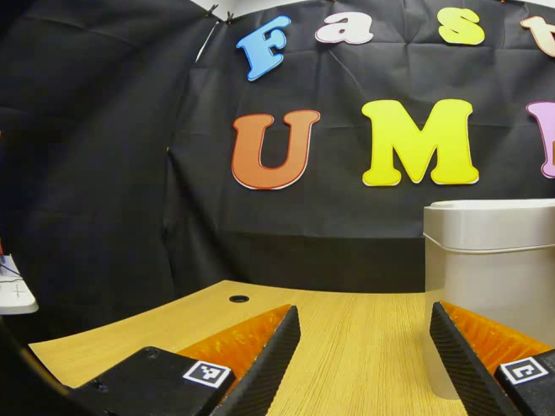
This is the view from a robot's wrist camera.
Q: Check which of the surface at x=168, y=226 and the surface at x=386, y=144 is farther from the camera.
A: surface at x=168, y=226
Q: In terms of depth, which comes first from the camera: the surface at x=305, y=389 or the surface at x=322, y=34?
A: surface at x=305, y=389
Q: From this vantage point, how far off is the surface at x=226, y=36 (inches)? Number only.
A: 37.2
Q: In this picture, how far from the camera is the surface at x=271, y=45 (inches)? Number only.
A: 34.0
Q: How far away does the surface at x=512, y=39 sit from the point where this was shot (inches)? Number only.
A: 20.1
